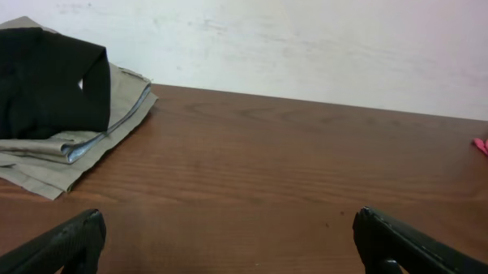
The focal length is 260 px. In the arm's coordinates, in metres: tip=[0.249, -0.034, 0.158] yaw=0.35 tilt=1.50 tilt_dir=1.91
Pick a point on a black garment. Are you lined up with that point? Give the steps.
Black garment: at (31, 63)
Going straight down, the gripper lands: below the picture
Offset right in the picture ≈ -0.244 m
Offset up in the picture ≈ 0.261 m
Picture right, in the arm's axes = (cos(yaw), sin(yaw)) = (cos(0.35), sin(0.35)) = (0.939, 0.343)
Picture up, in the arm's axes = (-sin(yaw), cos(yaw)) = (-0.343, 0.939)
Move = offset right × picture right + offset up × picture up = -0.244 × (0.939, 0.343) + 0.261 × (-0.343, 0.939) = (-0.319, 0.161) m
Goal = tip + move = (0.249, -0.034) + (-0.319, 0.161) = (-0.070, 0.127) m
Length of the move = √((-0.319)² + 0.161²) = 0.357 m
Lined up (within 0.02 m)? 0.357 ≥ 0.02, so no
